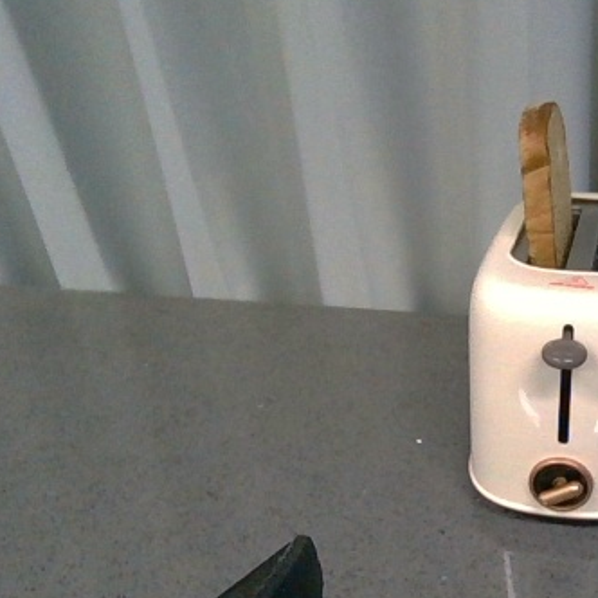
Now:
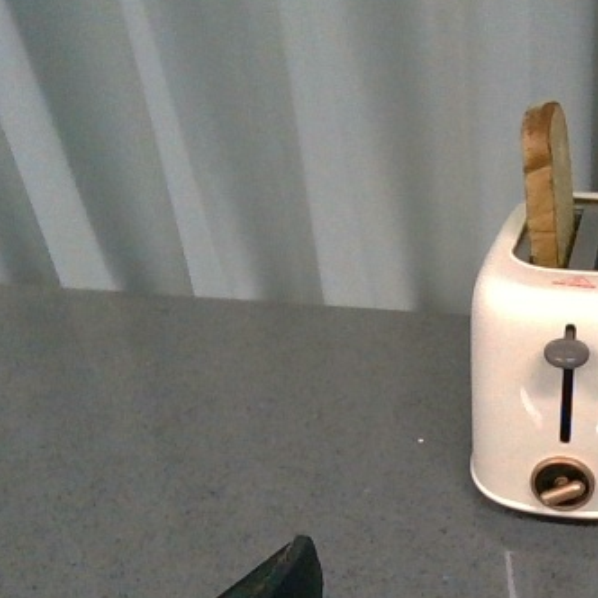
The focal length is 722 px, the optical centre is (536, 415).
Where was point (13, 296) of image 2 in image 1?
[12, 297]
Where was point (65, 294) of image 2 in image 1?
[64, 295]
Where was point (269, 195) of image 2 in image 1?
[267, 196]
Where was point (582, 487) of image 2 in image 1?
[580, 487]
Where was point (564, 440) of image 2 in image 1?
[562, 441]
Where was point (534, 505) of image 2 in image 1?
[532, 505]
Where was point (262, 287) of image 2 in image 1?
[260, 287]
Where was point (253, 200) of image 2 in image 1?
[251, 201]
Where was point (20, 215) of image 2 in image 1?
[19, 216]
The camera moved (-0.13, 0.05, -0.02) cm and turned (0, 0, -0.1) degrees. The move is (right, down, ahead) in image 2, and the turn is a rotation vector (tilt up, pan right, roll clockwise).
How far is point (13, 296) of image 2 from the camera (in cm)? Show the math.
Match in image 1: (12, 297)
Lens distortion: too large to triangulate
Depth ≈ 80.5 cm
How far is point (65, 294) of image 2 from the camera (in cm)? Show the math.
Match in image 1: (64, 295)
Lens distortion: small
Without the rotation = (64, 295) rotated by (0, 0, 0.1) degrees = (64, 294)
Shift in x = 64 - 65 = -1 px, too small to triangulate
Depth ≈ 81.4 cm
